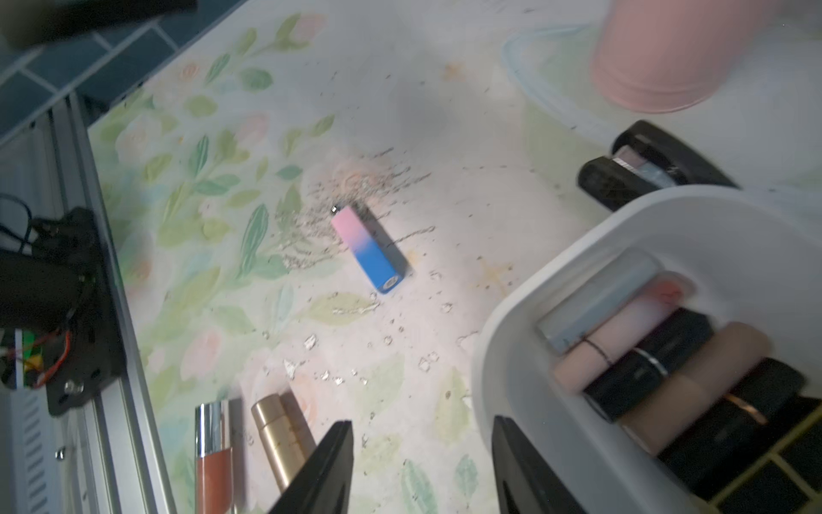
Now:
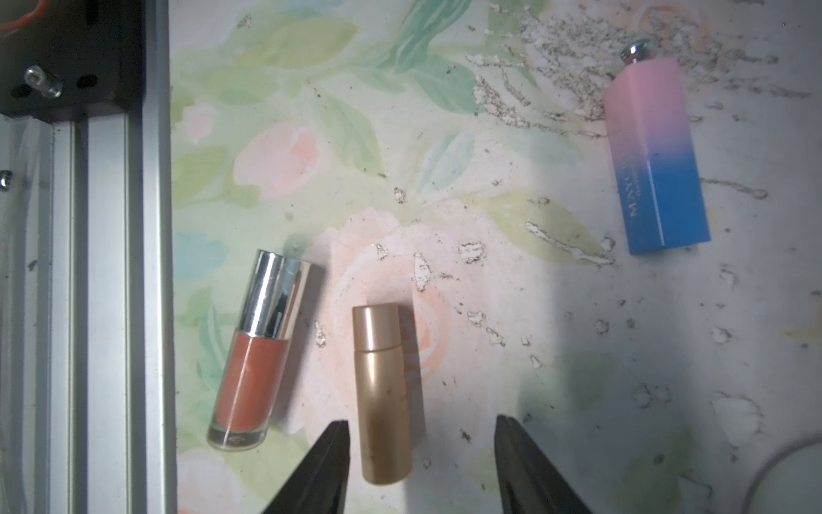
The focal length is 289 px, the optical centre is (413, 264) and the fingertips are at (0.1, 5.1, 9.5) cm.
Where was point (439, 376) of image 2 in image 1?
[318, 421]
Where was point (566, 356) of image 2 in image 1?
[377, 367]
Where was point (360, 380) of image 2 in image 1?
[265, 447]
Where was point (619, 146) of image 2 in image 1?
[352, 250]
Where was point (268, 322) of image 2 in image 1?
[209, 443]
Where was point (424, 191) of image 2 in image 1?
[277, 325]
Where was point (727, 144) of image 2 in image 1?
[406, 216]
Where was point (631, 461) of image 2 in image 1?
[435, 405]
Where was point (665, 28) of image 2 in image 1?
[356, 184]
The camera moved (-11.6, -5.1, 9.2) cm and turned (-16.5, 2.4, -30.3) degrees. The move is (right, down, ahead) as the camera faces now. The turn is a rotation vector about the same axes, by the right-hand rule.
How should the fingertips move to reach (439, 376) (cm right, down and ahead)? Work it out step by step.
Same point in image 1: (318, 421)
Lens distortion: small
Corrected for the turn = (318, 421) rotated by (16.5, -2.4, 30.3) degrees = (271, 265)
Parallax in x = 271 - 439 = -168 px
Pixels from centre = 271 - 413 = -142 px
Depth = (focal length * move right - pixels from centre * move ahead) / parallax = (289 * (-11.6) - (-142) * 9.2) / (-168) = (-3352.4 - (-1306.4)) / (-168) = -2046 / (-168) = 12.2 cm
Right of the camera ~ 1.1 cm
Down from the camera ~ 4.3 cm
Offset = (right, down, depth) - fingertips = (1.1, 4.3, 12.2) - (0.1, 5.1, 9.5) = (1.0, -0.8, 2.7) cm
Between the fingers? no
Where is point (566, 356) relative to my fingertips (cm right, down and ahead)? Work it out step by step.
Same point in image 1: (377, 367)
Lens distortion: small
Corrected for the turn = (377, 367) rotated by (16.5, -2.4, 30.3) degrees = (343, 250)
Parallax in x = 343 - 566 = -223 px
Pixels from centre = 343 - 413 = -70 px
Depth = (focal length * move right - pixels from centre * move ahead) / parallax = (289 * (-11.6) - (-70) * 9.2) / (-223) = (-3352.4 - (-644)) / (-223) = -2708.4 / (-223) = 12.1 cm
Right of the camera ~ 6.3 cm
Down from the camera ~ 3.6 cm
Offset = (right, down, depth) - fingertips = (6.3, 3.6, 12.1) - (0.1, 5.1, 9.5) = (6.2, -1.5, 2.6) cm
Between the fingers? no
